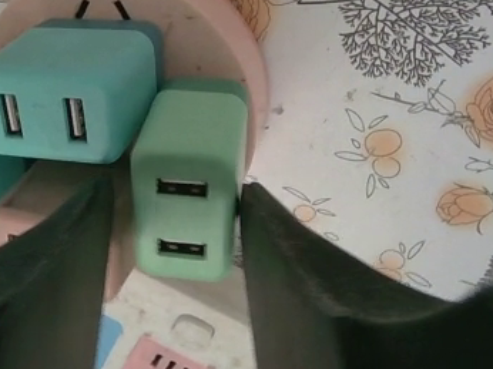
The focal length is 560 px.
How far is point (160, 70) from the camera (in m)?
0.172
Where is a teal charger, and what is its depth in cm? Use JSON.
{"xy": [66, 93], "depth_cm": 13.7}
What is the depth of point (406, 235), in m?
0.215
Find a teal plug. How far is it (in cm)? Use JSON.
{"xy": [188, 148], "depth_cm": 13.4}
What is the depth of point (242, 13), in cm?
19.5
